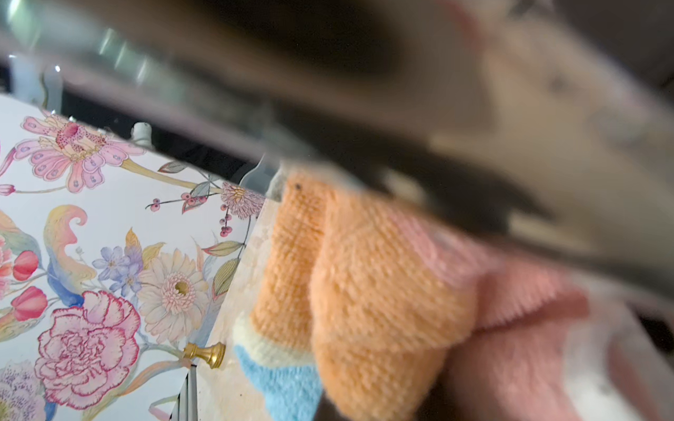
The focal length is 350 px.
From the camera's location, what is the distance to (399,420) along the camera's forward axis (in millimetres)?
72

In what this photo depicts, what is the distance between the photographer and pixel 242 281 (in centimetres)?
57.0

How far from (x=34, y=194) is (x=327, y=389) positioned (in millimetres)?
672

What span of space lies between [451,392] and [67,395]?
73.0cm

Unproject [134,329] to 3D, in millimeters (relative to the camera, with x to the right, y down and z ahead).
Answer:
(-324, 173, 650)

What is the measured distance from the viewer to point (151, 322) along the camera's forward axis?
0.66m

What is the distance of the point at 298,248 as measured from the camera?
88 millimetres

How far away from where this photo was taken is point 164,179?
2.080 feet

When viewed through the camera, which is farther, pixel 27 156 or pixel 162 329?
pixel 162 329

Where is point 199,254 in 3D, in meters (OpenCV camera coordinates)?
(-0.236, 0.065, 0.668)

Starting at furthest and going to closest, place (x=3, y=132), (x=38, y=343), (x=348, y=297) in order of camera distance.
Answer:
(x=38, y=343) > (x=3, y=132) > (x=348, y=297)

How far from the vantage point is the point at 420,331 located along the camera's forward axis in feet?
0.22

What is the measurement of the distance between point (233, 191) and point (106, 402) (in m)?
0.36

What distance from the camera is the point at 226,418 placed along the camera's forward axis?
414mm

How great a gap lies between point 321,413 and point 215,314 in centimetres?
66.3

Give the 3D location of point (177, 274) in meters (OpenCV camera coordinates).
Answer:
(-0.267, 0.096, 0.661)

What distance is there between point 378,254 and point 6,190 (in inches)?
27.25

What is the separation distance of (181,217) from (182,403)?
266 mm

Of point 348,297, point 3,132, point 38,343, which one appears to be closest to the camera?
point 348,297

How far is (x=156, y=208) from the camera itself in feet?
2.09

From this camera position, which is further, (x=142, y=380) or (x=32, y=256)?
(x=142, y=380)

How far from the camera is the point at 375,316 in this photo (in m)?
0.07
